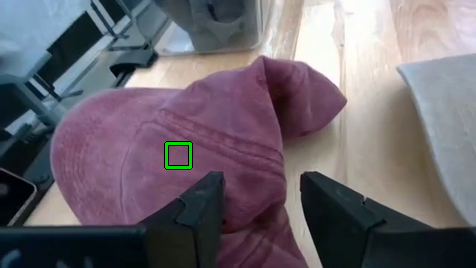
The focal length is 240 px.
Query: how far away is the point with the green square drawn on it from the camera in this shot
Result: 11.7 cm.
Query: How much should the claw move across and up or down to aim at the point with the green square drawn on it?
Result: Left: 4.0 cm; up: 0.5 cm.
